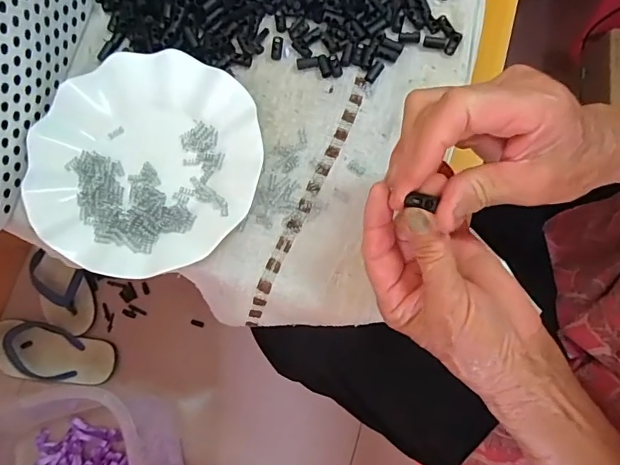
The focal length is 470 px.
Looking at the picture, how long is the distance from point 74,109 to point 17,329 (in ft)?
1.960

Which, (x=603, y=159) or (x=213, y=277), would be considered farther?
(x=213, y=277)

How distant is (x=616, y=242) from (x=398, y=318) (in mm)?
257

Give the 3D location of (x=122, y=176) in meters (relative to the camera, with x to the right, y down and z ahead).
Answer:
(-0.154, -0.046, 0.385)

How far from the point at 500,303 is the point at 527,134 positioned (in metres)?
0.098

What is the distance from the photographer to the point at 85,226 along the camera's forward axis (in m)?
0.365

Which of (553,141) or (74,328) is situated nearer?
(553,141)

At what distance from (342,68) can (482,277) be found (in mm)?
218

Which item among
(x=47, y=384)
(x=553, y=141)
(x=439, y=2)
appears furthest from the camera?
(x=47, y=384)

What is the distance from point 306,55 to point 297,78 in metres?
0.022

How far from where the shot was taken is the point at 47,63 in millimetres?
380

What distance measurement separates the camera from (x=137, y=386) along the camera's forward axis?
87.6cm

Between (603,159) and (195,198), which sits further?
(195,198)

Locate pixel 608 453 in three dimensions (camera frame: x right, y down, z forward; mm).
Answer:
(173, 129, 272)

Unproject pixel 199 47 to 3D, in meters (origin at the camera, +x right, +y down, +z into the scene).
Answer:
(-0.094, -0.158, 0.403)

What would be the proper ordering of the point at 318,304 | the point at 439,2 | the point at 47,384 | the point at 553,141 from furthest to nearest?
the point at 47,384, the point at 439,2, the point at 318,304, the point at 553,141

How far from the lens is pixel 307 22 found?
1.345 ft

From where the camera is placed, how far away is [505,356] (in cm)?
25.9

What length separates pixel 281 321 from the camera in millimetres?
392

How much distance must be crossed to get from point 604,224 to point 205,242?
35.0cm

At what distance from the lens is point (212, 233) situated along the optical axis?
0.354 meters

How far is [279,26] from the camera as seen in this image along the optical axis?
0.409 m

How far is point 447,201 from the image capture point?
255 mm
